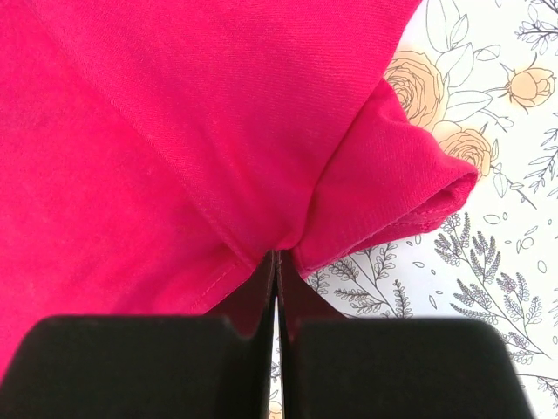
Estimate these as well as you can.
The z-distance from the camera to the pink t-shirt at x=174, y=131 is 14 cm.
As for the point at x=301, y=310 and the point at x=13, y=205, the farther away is the point at x=13, y=205.
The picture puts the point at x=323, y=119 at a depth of 14 cm.
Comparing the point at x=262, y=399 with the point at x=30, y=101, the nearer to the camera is the point at x=262, y=399.
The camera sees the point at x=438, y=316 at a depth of 19 cm.
